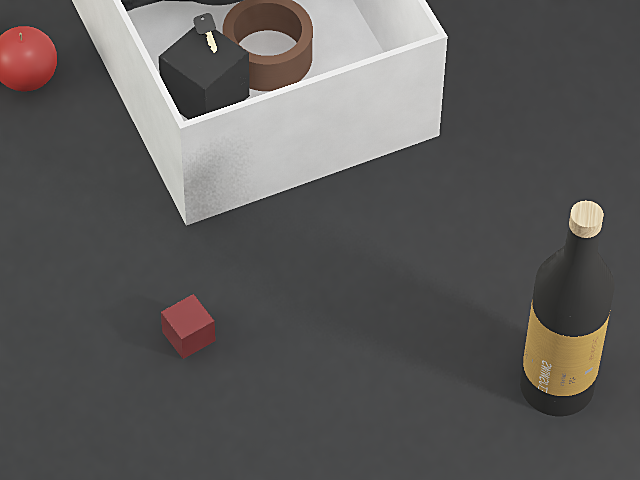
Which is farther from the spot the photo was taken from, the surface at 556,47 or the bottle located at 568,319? The surface at 556,47
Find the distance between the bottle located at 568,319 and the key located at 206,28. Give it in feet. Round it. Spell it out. Two feet
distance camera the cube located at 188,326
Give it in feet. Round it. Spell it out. Eight feet
